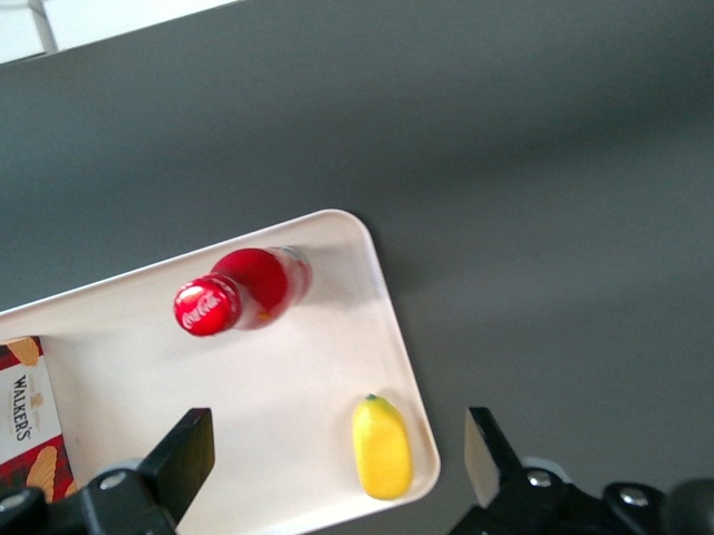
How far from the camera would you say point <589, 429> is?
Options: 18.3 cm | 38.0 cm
38.0 cm
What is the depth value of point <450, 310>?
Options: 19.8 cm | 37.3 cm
37.3 cm
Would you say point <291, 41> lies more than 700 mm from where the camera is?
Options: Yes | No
No
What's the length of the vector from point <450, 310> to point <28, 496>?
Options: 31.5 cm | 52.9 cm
31.5 cm
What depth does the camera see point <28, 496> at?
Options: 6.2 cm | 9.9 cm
9.9 cm
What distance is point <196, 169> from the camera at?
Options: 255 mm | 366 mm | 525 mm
366 mm
